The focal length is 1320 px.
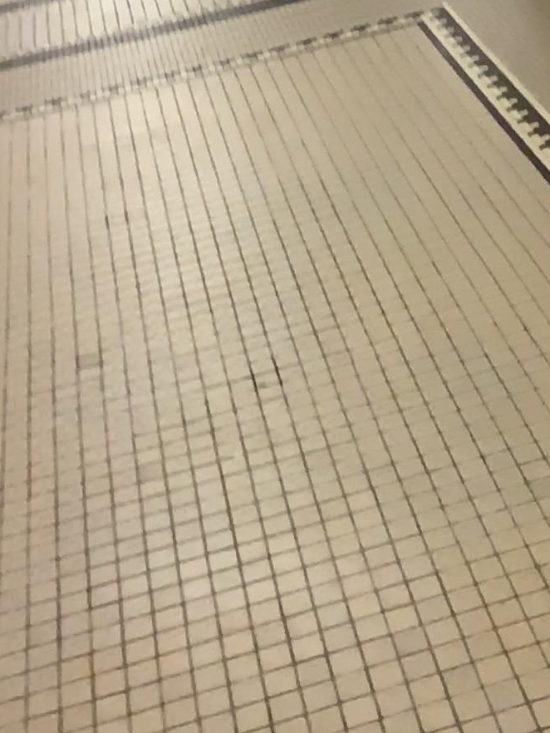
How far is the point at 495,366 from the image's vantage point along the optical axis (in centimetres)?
225

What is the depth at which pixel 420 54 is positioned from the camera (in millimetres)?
3549

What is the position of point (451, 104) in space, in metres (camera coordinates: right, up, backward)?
(0.44, 0.65, -3.22)

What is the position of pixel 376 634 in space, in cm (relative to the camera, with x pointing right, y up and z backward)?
(14, -36, -179)

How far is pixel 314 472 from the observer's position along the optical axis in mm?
2117

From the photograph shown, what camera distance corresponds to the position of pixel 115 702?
70.8 inches

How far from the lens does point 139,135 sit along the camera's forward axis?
3456 mm

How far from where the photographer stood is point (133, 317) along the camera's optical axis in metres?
2.67

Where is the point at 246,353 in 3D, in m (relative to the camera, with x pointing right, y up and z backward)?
(-0.05, 0.02, -2.46)

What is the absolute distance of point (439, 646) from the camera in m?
1.75

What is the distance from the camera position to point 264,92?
11.6 feet

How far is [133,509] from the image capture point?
214cm
